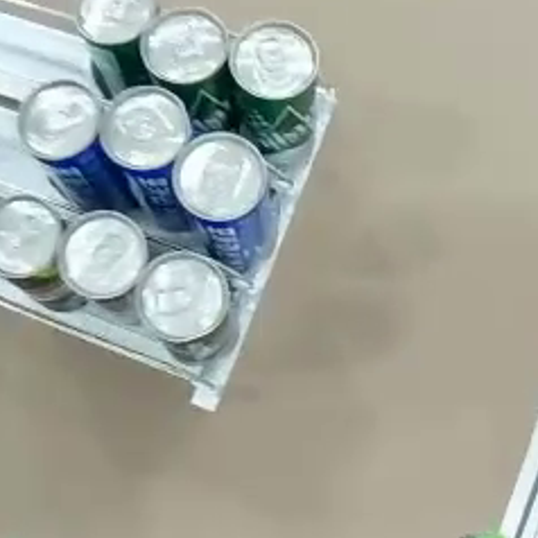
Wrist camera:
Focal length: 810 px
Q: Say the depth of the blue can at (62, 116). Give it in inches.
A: About 18.1 in.
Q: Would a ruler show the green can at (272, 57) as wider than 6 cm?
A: Nope.
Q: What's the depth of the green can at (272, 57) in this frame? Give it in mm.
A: About 456 mm.
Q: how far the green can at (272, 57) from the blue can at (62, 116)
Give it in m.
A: About 0.127 m.
